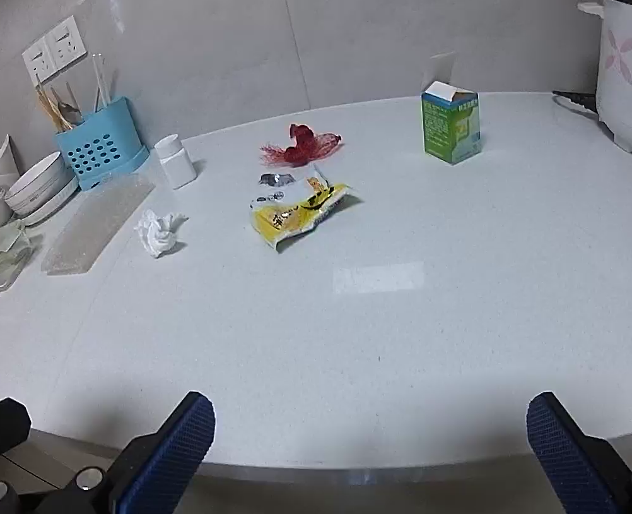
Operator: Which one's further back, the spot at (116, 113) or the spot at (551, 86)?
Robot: the spot at (116, 113)
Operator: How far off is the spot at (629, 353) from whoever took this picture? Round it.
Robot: about 19 cm
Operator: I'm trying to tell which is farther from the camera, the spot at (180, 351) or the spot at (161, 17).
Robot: the spot at (161, 17)
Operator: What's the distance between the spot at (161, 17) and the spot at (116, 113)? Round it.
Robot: about 18 cm
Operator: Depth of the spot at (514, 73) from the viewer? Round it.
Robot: about 52 cm
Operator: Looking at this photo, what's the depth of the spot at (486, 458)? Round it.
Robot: about 18 cm
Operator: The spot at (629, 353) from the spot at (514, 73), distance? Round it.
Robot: about 50 cm
